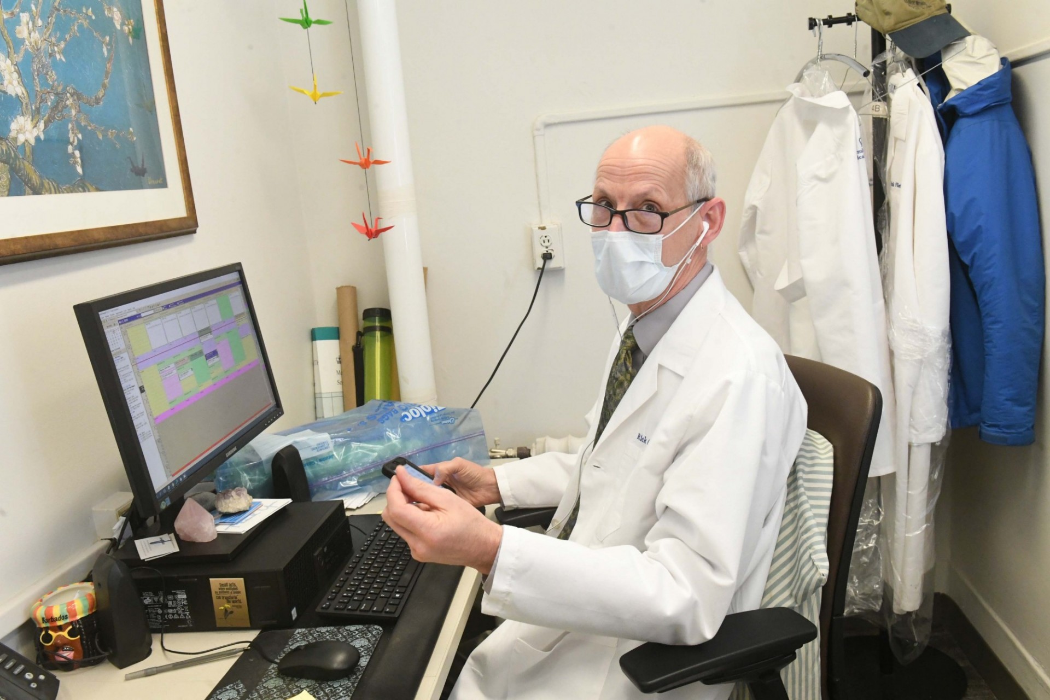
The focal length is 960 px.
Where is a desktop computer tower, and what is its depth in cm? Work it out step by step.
Location: (251, 574)
Endpoints: (146, 616), (350, 536)
Size in pixels = sqrt((350 - 146)^2 + (616 - 536)^2) = 219 px
Real size: about 30.8 cm
Distance from the camera = focal length * real size / size in pixels = 960 * 30.8 / 219 = 135.0 cm
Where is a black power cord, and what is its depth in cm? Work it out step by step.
Location: (521, 324)
Endpoints: (472, 406), (552, 253)
Size in pixels = sqrt((552 - 472)^2 + (406 - 253)^2) = 173 px
Real size: about 40.9 cm
Distance from the camera = focal length * real size / size in pixels = 960 * 40.9 / 173 = 227.0 cm
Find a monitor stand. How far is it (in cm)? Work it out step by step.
Location: (191, 548)
Endpoints: (116, 552), (284, 517)
Size in pixels = sqrt((284 - 116)^2 + (552 - 517)^2) = 172 px
Real size: about 24.7 cm
Distance from the camera = focal length * real size / size in pixels = 960 * 24.7 / 172 = 137.9 cm
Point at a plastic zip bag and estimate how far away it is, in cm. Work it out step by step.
Location: (360, 448)
Endpoints: (215, 473), (482, 425)
Size in pixels = sqrt((482 - 215)^2 + (473 - 425)^2) = 271 px
Real size: about 50.9 cm
Distance from the camera = focal length * real size / size in pixels = 960 * 50.9 / 271 = 180.3 cm
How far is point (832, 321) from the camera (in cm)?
193.0
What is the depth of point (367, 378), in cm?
227.4
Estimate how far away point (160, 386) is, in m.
1.361
